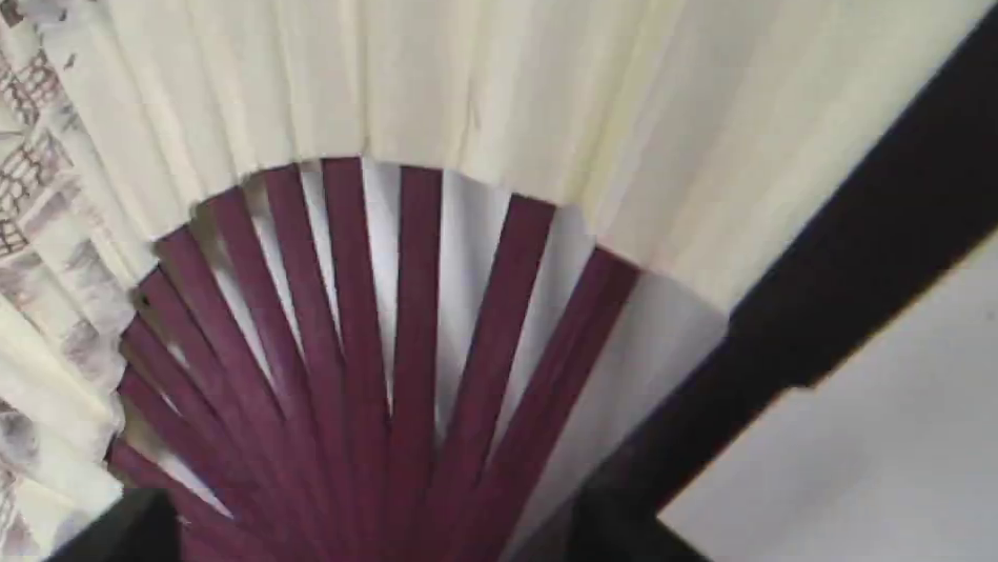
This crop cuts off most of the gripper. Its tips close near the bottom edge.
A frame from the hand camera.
Give the depth of the folding fan at column 95, row 201 relative to the camera. Round it.
approx. 23 cm
hand lined up w/ the folding fan at column 95, row 201 to within 3.8 cm?
no
